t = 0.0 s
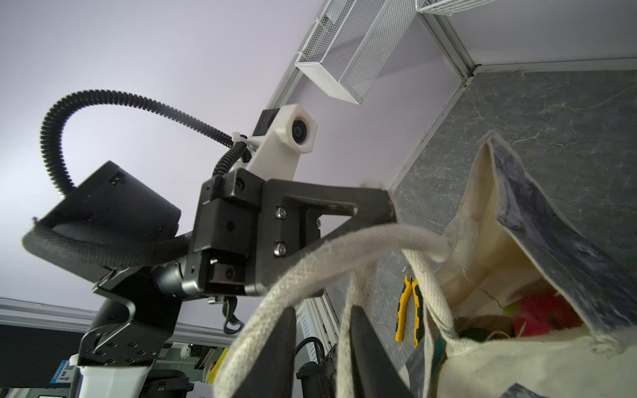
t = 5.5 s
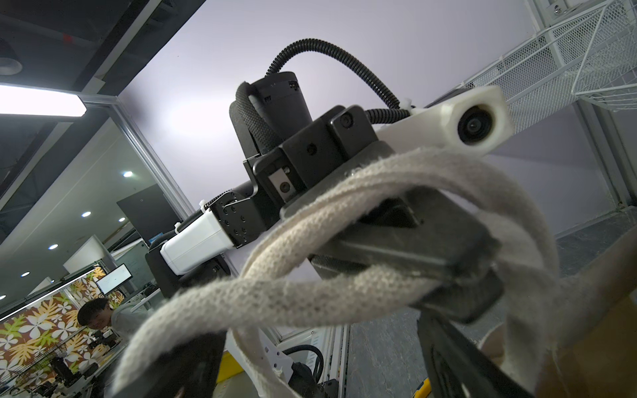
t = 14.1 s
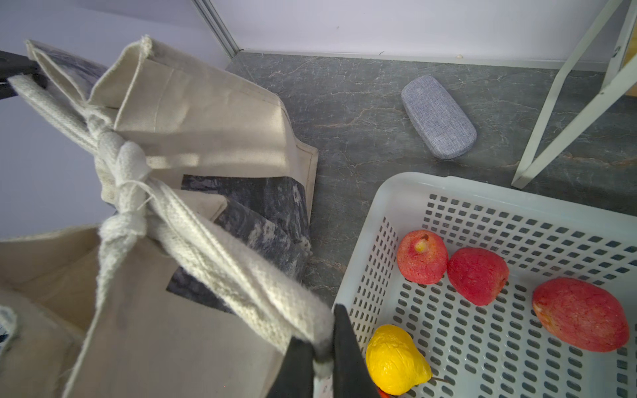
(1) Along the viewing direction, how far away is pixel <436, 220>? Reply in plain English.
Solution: Depth: 0.26 metres.
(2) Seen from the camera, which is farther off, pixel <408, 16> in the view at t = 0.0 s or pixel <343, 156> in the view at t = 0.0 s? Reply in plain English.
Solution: Looks like pixel <343, 156> in the view at t = 0.0 s.
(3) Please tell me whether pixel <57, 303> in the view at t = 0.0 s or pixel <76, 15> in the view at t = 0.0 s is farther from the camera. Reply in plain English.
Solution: Probably pixel <57, 303> in the view at t = 0.0 s.
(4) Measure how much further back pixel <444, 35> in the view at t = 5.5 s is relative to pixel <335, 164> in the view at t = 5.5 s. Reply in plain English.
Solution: That's about 0.38 metres.
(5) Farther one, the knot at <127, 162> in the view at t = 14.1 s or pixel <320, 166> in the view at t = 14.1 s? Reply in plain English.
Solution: Looks like pixel <320, 166> in the view at t = 14.1 s.
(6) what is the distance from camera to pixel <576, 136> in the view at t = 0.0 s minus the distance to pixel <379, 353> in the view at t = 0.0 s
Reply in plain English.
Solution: Pixel <576, 136> in the view at t = 0.0 s sits 0.30 metres further back.
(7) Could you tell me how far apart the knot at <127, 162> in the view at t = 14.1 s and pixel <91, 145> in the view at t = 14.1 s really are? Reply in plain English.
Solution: About 0.06 metres.
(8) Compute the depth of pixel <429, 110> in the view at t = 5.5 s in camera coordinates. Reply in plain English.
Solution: About 0.14 metres.
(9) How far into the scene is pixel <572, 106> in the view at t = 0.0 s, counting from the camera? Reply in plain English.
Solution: Looks like 0.39 metres.
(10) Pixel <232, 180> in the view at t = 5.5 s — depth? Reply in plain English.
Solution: It's roughly 0.68 metres from the lens.
